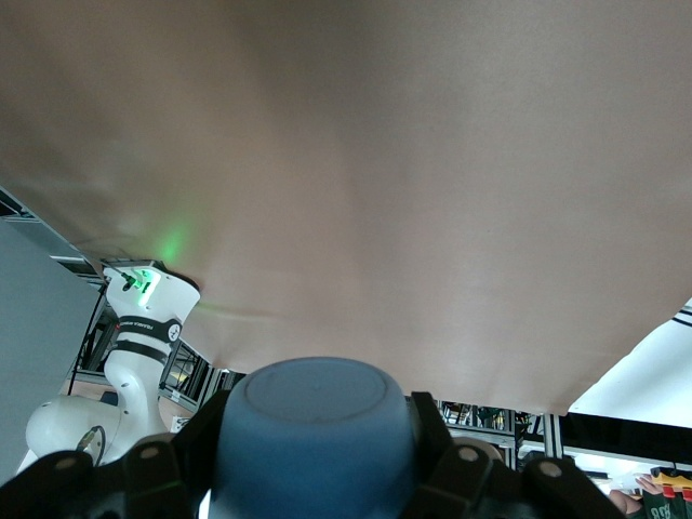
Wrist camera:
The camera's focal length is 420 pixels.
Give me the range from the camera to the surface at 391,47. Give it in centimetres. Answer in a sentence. The surface at 391,47 appears at a camera distance of 40.3 centimetres.
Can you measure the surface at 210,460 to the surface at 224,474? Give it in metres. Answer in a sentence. The actual distance between the surface at 210,460 and the surface at 224,474 is close to 0.015 metres.
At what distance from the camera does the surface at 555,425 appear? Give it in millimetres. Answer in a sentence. Measured from the camera, the surface at 555,425 is 1313 millimetres away.
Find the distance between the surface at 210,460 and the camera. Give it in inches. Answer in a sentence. The z-distance from the camera to the surface at 210,460 is 5.1 inches.
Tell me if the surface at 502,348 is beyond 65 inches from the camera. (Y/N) N
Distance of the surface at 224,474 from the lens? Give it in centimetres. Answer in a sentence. From where the picture was taken, the surface at 224,474 is about 11.7 centimetres away.
